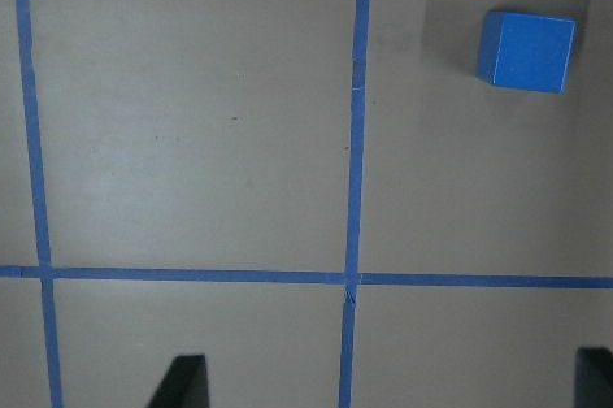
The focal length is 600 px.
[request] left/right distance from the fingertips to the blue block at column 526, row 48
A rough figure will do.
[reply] Right: 11 centimeters.
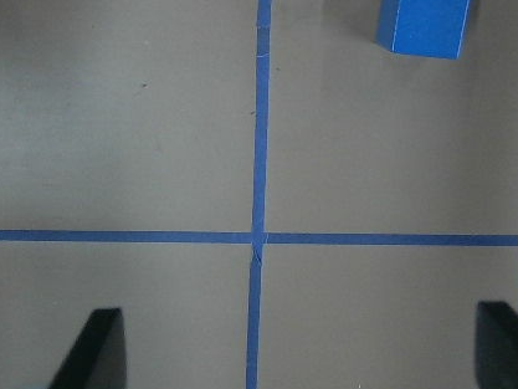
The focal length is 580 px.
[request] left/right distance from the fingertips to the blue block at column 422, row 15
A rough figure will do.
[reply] Right: 10 centimeters.
